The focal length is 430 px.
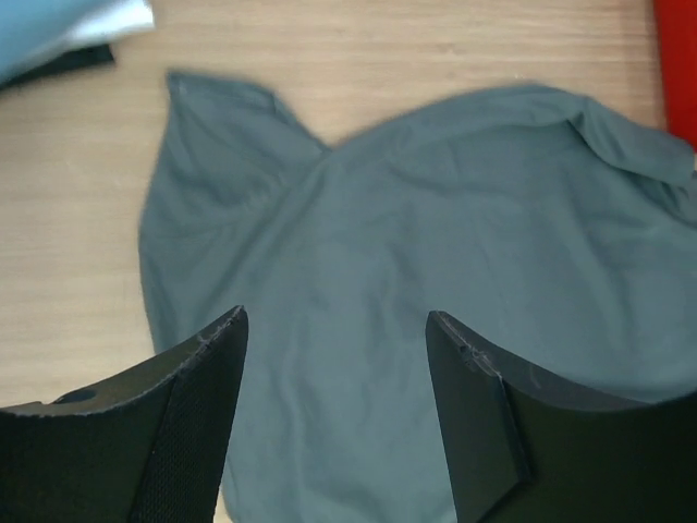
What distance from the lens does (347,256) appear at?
0.400 m

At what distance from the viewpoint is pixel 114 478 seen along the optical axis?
61 millimetres

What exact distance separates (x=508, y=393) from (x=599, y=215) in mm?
430

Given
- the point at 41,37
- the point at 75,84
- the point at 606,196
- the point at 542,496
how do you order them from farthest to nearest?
the point at 606,196 → the point at 75,84 → the point at 41,37 → the point at 542,496

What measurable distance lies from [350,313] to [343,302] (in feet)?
0.040

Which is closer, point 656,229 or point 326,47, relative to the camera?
point 326,47

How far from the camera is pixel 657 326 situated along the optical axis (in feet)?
1.484

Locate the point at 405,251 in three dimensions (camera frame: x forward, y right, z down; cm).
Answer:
(40.8, 5.3, -1.2)

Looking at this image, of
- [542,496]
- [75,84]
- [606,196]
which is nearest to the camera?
[542,496]

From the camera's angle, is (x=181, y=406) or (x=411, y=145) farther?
(x=411, y=145)

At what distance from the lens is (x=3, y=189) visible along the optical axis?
356mm

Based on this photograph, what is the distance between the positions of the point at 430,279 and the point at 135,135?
29.6 centimetres

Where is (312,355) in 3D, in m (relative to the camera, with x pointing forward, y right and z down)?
(0.399, -0.035, 0.085)

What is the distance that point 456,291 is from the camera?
0.417 m

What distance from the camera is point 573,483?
0.061 meters

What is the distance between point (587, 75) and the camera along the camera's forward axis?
0.429 m

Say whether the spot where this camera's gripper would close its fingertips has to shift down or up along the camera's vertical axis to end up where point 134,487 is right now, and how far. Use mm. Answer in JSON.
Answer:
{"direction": "down", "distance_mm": 17}

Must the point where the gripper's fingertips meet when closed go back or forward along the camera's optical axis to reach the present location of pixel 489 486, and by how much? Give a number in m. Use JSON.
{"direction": "back", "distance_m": 0.061}

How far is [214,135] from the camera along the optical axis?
0.379m

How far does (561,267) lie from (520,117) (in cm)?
15.6

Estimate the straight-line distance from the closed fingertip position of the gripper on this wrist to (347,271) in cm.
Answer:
25.1

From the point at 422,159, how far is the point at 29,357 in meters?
0.390

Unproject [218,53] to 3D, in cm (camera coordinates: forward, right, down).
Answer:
(37.7, -11.7, -18.6)

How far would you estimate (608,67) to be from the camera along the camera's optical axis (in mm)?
432

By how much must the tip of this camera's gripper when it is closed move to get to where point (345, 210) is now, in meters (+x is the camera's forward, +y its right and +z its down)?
(0.249, 0.000, -0.067)

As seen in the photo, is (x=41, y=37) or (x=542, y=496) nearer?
(x=542, y=496)

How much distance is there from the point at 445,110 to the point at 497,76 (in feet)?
0.209
